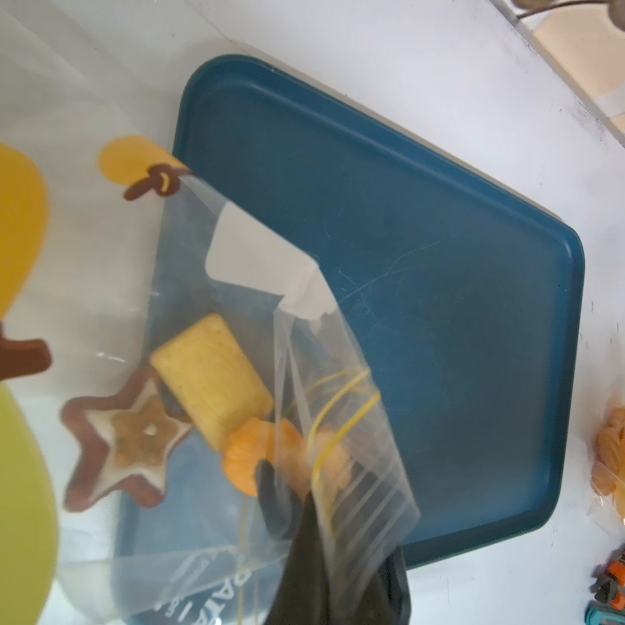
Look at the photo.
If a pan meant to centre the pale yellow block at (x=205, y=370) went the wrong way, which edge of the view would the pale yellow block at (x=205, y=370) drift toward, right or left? Left.
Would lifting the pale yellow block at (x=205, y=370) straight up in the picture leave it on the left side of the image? Yes.
